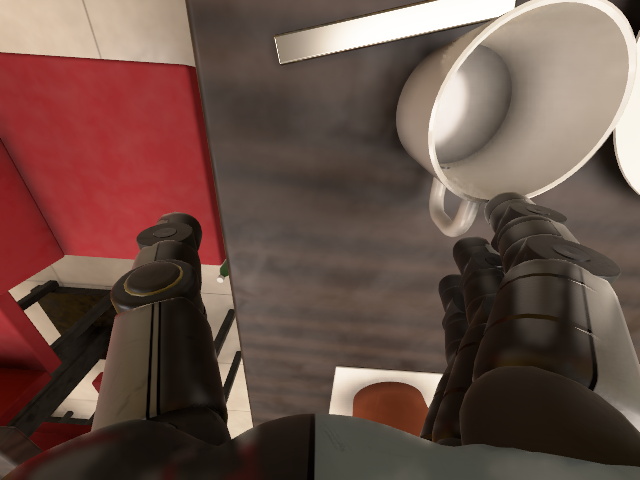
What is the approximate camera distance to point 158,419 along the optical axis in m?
0.057

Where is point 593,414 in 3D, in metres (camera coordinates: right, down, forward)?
(0.040, 0.026, 0.037)

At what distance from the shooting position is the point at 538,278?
67mm

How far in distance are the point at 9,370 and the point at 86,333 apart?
0.427m

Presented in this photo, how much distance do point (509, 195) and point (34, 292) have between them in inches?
73.83

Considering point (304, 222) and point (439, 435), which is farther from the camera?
point (304, 222)

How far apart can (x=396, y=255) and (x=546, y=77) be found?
0.171 meters

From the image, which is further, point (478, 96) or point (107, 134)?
point (107, 134)

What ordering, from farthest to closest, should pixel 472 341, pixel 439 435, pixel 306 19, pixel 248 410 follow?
pixel 248 410
pixel 306 19
pixel 472 341
pixel 439 435

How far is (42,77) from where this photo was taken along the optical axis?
0.454m

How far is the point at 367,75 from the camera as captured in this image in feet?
0.607

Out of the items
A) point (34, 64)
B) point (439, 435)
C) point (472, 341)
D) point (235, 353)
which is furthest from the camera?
point (235, 353)

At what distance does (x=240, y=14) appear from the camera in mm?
170

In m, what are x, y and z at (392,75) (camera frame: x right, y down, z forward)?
(0.054, -0.122, 0.184)

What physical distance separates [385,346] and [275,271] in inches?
7.32

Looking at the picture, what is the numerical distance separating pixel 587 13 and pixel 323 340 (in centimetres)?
34.5

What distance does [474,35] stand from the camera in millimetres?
111

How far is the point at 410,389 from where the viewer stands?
365mm

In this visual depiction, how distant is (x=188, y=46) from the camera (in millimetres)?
787

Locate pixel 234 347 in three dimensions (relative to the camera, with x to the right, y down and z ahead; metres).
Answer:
(-0.527, 0.662, 1.532)

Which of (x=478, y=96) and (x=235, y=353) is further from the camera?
(x=235, y=353)

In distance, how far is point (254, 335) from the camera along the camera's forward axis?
33.6 cm

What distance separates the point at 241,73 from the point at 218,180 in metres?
0.089
